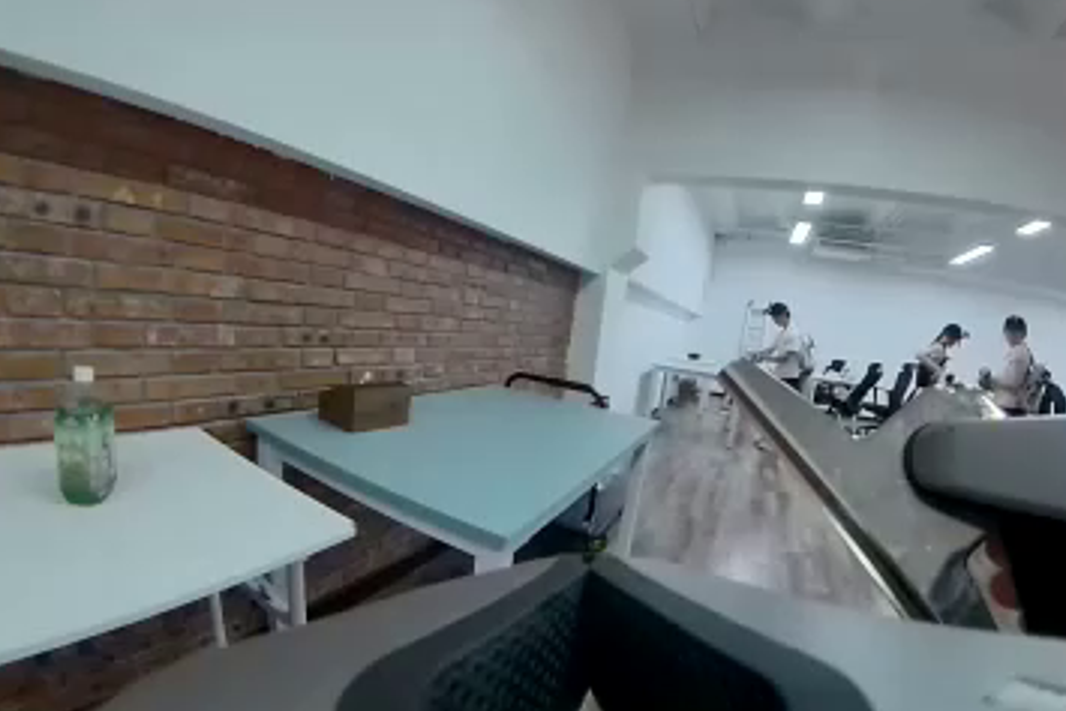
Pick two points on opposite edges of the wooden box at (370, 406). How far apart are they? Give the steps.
Actual size ≈ 23.3 cm
Endpoints: (319, 410), (409, 404)
Size in the image = √((409 − 319)² + (410 − 404)²) = 90 px
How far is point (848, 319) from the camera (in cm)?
562.1
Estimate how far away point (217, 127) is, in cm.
72.8
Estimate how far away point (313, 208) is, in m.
1.082
